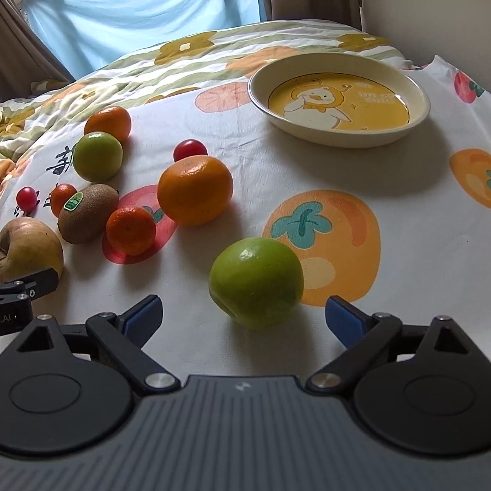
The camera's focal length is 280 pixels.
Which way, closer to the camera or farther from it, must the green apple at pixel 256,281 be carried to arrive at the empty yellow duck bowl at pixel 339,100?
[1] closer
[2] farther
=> 2
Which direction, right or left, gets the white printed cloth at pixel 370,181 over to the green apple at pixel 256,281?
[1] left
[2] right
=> 1
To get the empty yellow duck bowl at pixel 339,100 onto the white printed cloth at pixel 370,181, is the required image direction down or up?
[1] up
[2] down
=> 2
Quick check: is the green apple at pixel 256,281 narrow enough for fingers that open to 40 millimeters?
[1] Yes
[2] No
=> 2
